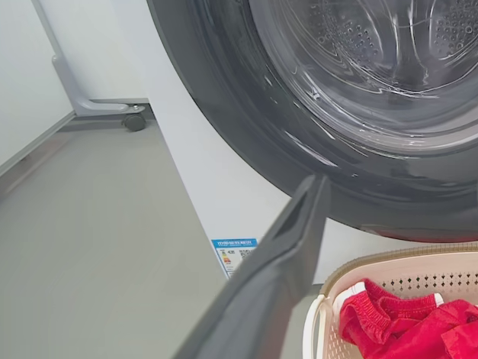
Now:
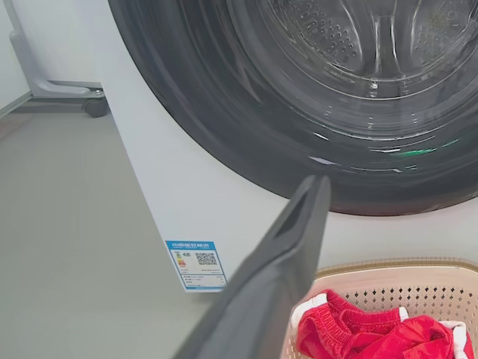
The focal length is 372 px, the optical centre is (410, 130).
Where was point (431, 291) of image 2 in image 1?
[464, 277]
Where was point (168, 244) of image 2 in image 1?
[214, 242]
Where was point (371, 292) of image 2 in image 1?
[407, 280]
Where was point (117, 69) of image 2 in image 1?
[159, 82]
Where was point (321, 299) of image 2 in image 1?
[359, 287]
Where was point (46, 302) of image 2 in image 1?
[105, 305]
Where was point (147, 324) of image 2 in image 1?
[198, 320]
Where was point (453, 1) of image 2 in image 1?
out of view
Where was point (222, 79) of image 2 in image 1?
[255, 84]
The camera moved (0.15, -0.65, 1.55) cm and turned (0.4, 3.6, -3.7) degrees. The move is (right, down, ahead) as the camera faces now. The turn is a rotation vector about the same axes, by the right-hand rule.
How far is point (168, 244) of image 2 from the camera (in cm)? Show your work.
In image 1: (214, 242)
Lens distortion: small
Without the rotation = (214, 242) rotated by (-0.4, -3.6, 3.7) degrees = (175, 235)
Parallax in y = 235 - 244 = -9 px, too small to triangulate
Estimated depth: about 49.5 cm
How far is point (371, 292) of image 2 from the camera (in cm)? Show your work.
In image 1: (407, 280)
Lens distortion: small
Without the rotation = (407, 280) rotated by (-0.4, -3.6, 3.7) degrees = (374, 282)
Parallax in y = 282 - 292 = -10 px
Pixels from centre = 282 - 130 = 152 px
Depth = (focal length * move down - pixels from centre * move ahead) / parallax = (372 * (-0.65) - 152 * 1.55) / (-10) = (-241.8 - 235.6) / (-10) = -477.4 / (-10) = 47.7 cm
